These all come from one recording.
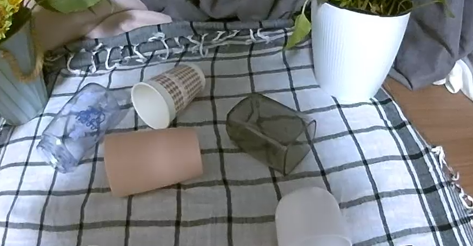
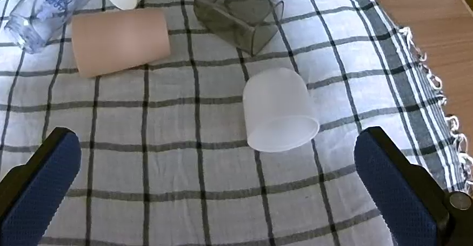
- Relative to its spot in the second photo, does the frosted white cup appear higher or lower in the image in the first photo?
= lower
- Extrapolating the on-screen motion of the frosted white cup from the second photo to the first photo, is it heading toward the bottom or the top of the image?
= the bottom
